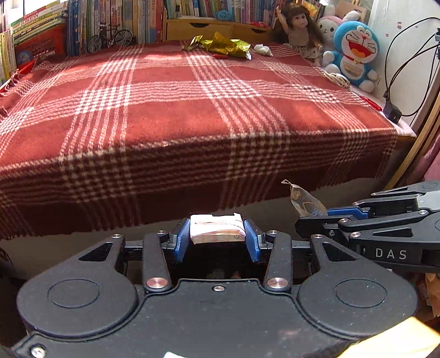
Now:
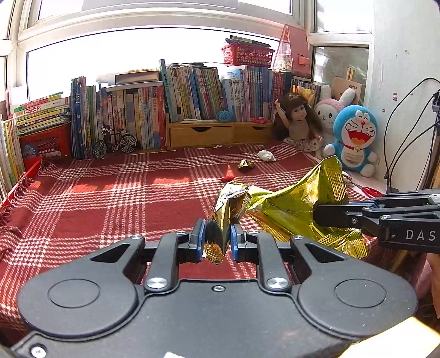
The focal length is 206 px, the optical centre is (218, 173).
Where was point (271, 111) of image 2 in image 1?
[272, 19]
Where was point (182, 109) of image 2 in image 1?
[180, 7]
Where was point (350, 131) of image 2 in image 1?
[351, 42]
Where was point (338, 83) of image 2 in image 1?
[343, 7]
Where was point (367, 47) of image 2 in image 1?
out of view
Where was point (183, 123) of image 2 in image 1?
[181, 19]
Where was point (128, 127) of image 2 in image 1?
[125, 24]
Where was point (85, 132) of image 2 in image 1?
[81, 31]
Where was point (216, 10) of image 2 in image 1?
out of view
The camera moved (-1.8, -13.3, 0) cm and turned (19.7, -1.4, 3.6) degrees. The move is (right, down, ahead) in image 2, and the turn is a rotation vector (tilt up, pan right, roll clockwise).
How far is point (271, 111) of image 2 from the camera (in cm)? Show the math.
Match in image 1: (272, 19)
Lens distortion: too large to triangulate
Depth ≈ 84.0 cm
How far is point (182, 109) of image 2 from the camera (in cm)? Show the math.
Match in image 1: (180, 7)
Lens distortion: too large to triangulate
Depth ≈ 75.0 cm
